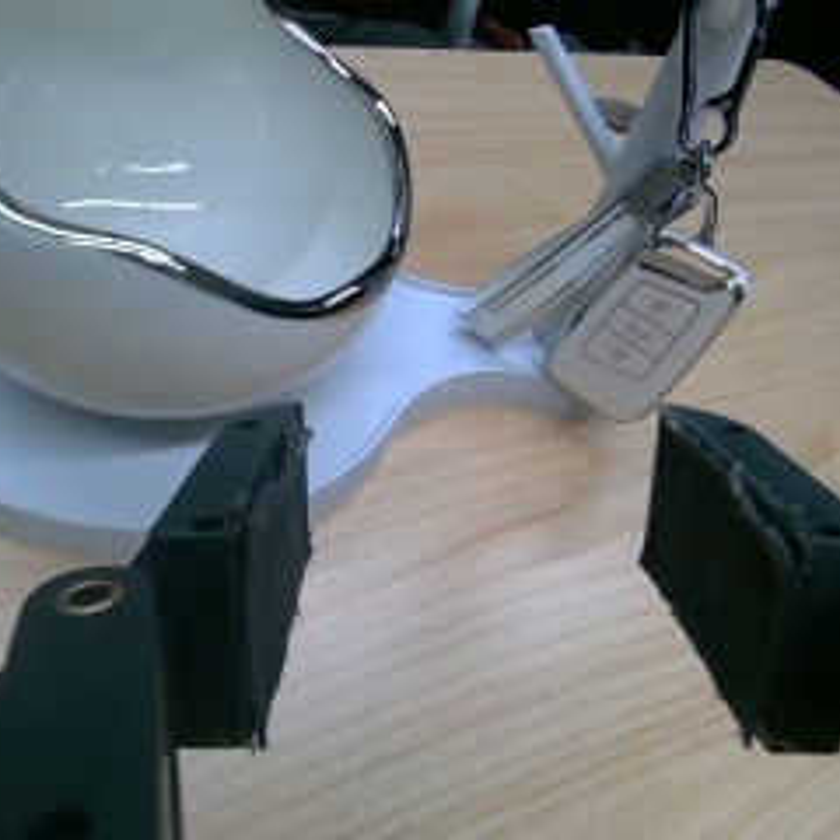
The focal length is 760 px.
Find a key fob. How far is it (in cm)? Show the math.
Pixel: (649, 320)
Edges: (585, 400), (710, 244)
Span in pixels = sqrt((710 - 585)**2 + (400 - 244)**2) = 200 px
Real span ~ 6.5 cm
Distance = focal length * real span / span in pixels = 760 * 6.5 / 200 = 24.7 cm
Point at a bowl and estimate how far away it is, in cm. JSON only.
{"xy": [141, 176], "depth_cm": 24.1}
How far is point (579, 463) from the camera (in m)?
0.27
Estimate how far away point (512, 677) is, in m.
0.21
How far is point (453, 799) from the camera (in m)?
0.19
